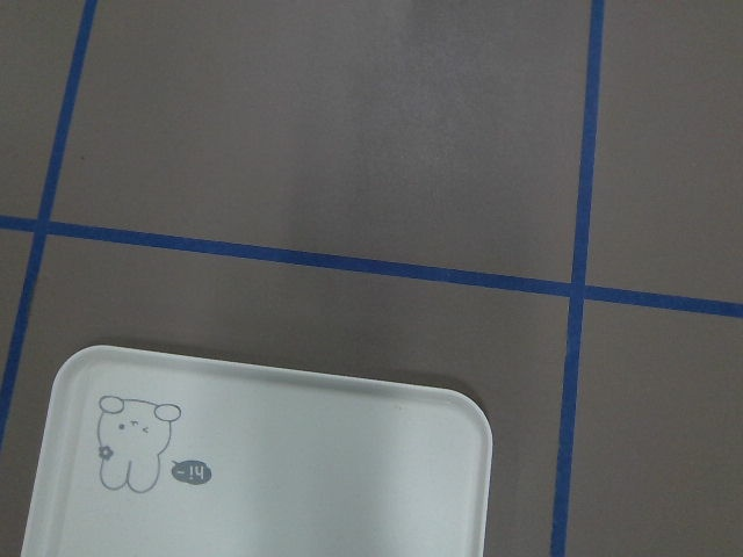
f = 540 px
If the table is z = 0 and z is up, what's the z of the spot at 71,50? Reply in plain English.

Relative to the table, the height of the spot at 71,50 is 0.000 meters.

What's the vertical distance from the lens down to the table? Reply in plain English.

The camera is 0.390 meters above the table.

